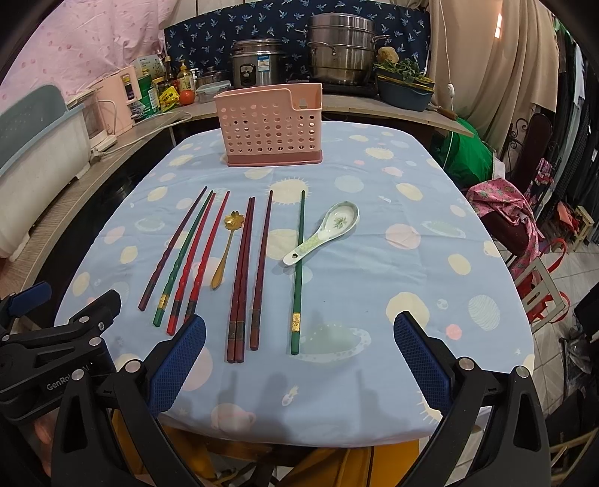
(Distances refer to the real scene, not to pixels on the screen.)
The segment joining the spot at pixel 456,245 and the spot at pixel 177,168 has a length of 55 cm.
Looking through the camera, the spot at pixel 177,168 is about 44 cm away.
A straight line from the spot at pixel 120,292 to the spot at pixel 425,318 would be 37 cm long.
